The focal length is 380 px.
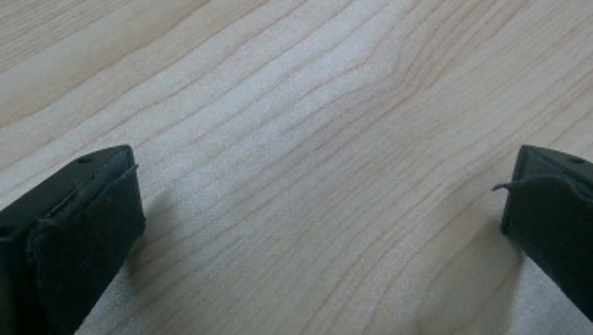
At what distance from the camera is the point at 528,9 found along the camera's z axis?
0.13 m

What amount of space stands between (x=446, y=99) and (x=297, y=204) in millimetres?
56

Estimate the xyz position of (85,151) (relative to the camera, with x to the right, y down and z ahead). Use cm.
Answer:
(-6.0, -0.4, 10.7)

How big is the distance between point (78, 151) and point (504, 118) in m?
0.12

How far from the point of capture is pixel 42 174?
4.08 inches

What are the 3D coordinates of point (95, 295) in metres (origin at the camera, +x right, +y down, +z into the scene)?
(-0.037, 0.024, 0.070)

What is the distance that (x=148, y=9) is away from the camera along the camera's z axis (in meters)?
0.13

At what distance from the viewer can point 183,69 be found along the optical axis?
0.12 m

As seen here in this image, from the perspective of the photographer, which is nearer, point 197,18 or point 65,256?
point 65,256

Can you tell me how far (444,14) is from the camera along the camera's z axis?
127 millimetres

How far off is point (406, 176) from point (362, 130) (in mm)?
18

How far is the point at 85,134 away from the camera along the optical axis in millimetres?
108

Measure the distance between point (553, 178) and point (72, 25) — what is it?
0.14 m

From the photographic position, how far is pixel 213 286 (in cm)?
9.3

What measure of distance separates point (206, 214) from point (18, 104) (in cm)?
6.8

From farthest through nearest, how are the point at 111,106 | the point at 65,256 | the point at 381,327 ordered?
the point at 111,106
the point at 381,327
the point at 65,256

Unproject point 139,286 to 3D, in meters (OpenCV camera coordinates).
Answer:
(-0.038, 0.029, 0.093)

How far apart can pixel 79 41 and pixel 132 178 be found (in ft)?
0.22

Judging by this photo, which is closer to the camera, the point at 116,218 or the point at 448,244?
the point at 116,218

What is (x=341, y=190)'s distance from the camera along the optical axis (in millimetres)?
103

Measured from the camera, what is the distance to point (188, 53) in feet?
0.39

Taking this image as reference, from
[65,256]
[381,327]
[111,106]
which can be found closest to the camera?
[65,256]
